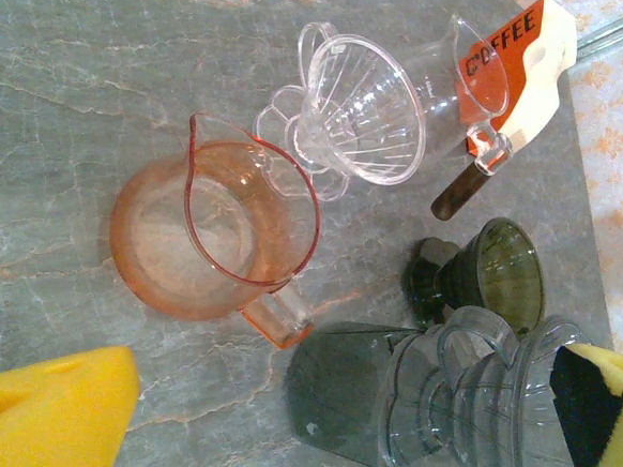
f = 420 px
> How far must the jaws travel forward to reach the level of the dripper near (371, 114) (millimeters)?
~257 millimeters
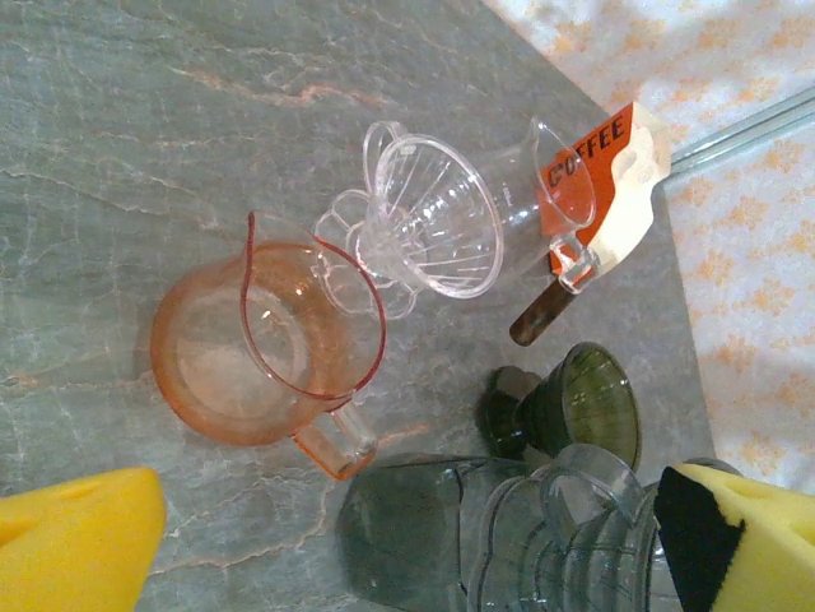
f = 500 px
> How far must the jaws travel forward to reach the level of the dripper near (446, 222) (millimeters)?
~270 millimeters
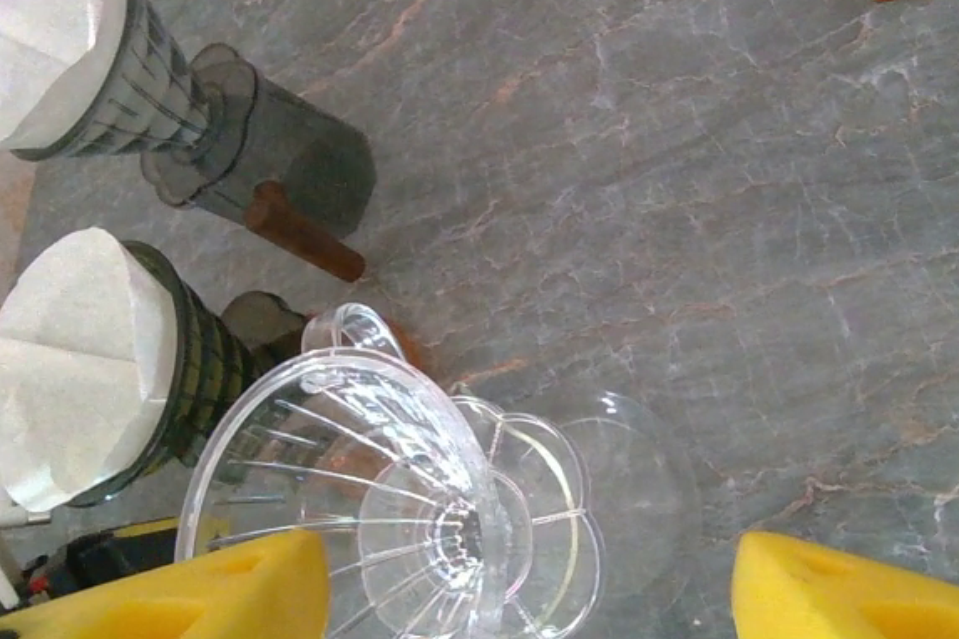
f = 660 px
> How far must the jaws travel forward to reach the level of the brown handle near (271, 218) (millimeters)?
~262 millimeters
